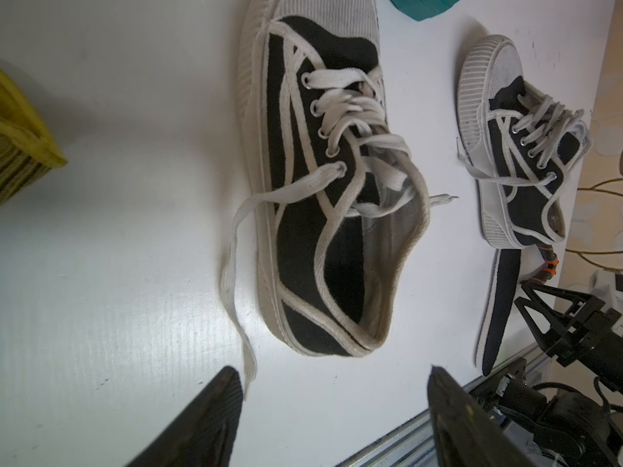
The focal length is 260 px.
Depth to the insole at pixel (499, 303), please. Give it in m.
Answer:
0.386
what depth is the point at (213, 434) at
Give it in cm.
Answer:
7.9
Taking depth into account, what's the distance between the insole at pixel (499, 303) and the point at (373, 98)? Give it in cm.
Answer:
39.2
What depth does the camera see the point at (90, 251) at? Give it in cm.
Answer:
15.0
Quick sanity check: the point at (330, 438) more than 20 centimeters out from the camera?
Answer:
Yes.
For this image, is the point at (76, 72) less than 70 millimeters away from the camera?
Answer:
No.
